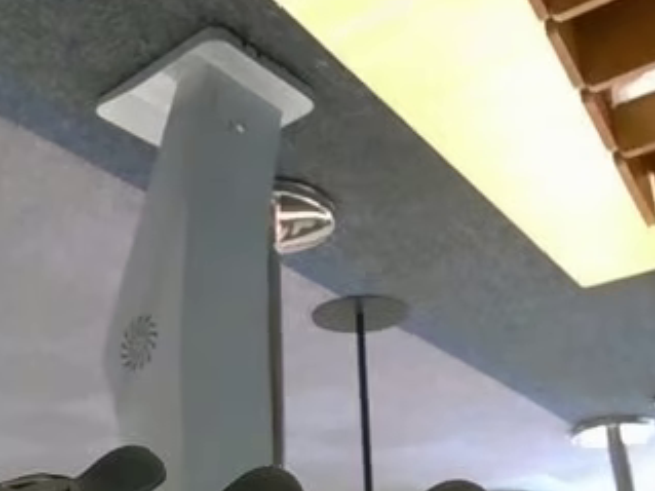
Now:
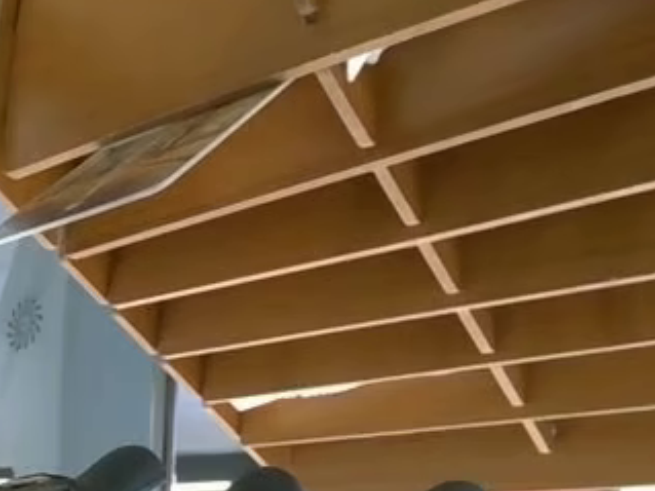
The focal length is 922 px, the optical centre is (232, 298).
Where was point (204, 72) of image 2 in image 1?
out of view
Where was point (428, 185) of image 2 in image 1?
out of view
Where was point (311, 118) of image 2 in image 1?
out of view
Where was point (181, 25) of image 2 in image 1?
out of view
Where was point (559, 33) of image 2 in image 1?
out of view
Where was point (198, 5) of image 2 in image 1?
out of view
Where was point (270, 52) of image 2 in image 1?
out of view
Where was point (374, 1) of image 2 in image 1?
out of view
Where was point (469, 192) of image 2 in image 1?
out of view
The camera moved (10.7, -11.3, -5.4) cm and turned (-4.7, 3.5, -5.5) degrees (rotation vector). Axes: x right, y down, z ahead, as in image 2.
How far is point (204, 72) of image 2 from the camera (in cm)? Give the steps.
In image 1: out of view, so can't triangulate
Depth by eye ≈ 20.7 cm
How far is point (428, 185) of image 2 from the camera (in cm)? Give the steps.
In image 1: out of view, so can't triangulate
Depth by eye ≈ 22.3 cm
